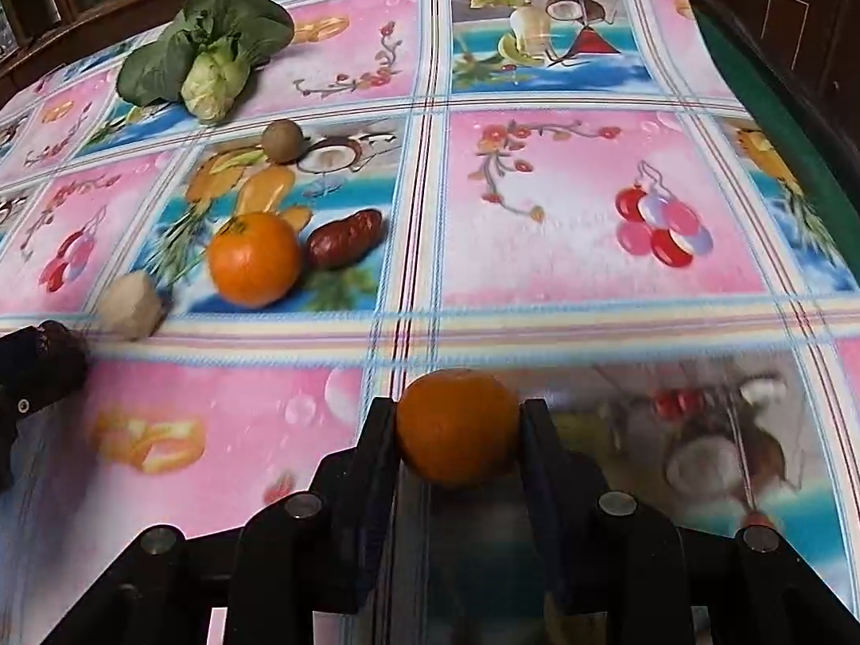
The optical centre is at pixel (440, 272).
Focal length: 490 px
in camera coordinates (x right, y down, z forward), what is the position of the beige chunk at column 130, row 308? use centimeters. [-12.0, 0.8, 15.3]
Estimate the camera-relative 3D coordinates of the date. Units: centimeters. Axes: x right, y down, z forward. [-4.2, -1.5, 17.4]
xyz of the leafy green vegetable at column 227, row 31 relative to the camera, in centimeters, axes x right, y down, z forward. [-14.8, -16.6, 26.4]
